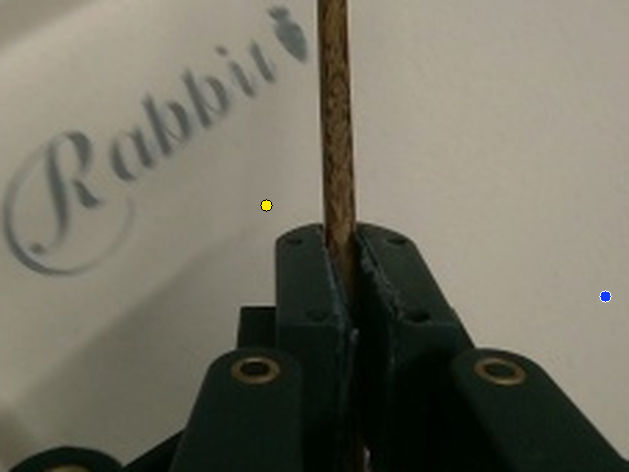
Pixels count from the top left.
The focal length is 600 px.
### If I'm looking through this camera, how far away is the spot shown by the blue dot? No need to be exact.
It's about 17 centimetres away.

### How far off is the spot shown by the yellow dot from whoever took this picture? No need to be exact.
Approximately 16 centimetres.

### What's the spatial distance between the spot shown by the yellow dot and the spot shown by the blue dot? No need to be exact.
Around 10 centimetres.

